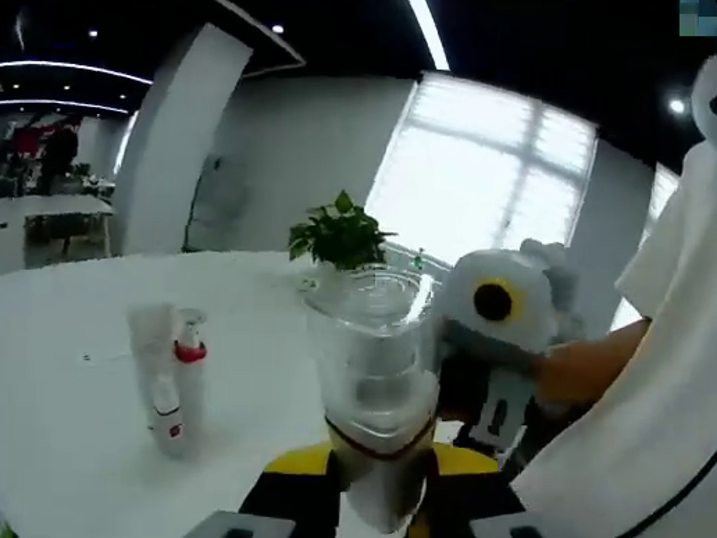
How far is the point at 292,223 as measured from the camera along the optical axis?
2883 millimetres

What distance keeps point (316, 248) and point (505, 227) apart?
1.791 m

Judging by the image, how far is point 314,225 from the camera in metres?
1.074

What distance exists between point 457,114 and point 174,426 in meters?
2.840

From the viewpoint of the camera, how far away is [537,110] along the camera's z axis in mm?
2037

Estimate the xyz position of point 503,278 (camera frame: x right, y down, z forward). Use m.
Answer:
(0.079, 0.003, 0.146)

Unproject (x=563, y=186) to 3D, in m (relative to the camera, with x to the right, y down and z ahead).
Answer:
(1.709, -0.771, 1.994)

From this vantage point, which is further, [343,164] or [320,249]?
[343,164]

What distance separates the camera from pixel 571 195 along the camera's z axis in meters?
1.968

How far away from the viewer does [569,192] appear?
6.485ft

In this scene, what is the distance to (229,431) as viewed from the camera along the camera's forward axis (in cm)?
32.9

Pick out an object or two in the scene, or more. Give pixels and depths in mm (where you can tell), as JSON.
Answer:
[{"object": "potted plant", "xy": [341, 237], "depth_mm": 1007}, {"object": "white table", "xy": [46, 416]}]

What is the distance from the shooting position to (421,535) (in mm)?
86

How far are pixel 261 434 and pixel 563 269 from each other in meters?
0.401

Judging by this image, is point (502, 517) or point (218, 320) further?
point (218, 320)

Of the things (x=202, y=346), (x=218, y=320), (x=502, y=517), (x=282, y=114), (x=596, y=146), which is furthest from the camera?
(x=282, y=114)

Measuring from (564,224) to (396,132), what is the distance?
1678 millimetres

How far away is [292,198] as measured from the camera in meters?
2.880
